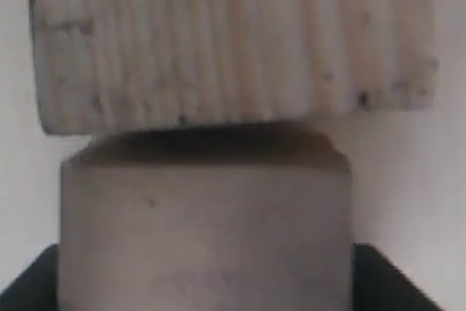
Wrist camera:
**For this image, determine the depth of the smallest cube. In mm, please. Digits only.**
91

